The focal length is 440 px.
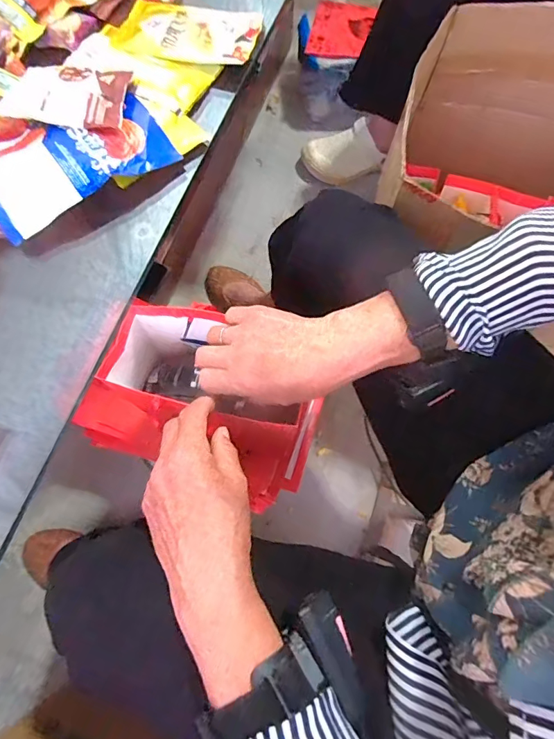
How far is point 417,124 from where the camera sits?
76.8cm

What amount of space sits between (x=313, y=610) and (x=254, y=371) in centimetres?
17.3

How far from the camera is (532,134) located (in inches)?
29.77

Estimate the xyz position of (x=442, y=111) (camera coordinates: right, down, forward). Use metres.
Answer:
(0.282, -0.440, 0.742)

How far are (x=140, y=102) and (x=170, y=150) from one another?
66mm

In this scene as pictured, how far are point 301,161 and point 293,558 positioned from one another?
0.863 m

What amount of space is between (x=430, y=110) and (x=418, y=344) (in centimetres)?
60.7

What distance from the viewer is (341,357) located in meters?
0.348

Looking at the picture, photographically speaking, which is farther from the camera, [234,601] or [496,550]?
[496,550]

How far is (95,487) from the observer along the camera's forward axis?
0.820 metres

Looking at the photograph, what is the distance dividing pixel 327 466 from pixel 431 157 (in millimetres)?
609

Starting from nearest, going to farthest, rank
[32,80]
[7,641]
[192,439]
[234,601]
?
[234,601] < [192,439] < [32,80] < [7,641]

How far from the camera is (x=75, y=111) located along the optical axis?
0.398 m

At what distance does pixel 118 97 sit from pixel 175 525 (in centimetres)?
39.4

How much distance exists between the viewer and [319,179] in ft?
3.234

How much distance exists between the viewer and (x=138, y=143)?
410 mm

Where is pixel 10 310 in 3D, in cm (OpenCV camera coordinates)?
(-25.1, -5.6, 40.7)

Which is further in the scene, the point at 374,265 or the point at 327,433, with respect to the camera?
the point at 327,433

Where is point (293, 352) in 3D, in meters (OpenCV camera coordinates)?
(0.013, -0.014, 0.355)

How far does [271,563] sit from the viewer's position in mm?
394

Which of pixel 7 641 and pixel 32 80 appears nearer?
pixel 32 80

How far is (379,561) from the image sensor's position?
0.471 m

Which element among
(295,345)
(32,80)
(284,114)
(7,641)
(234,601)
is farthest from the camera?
(284,114)
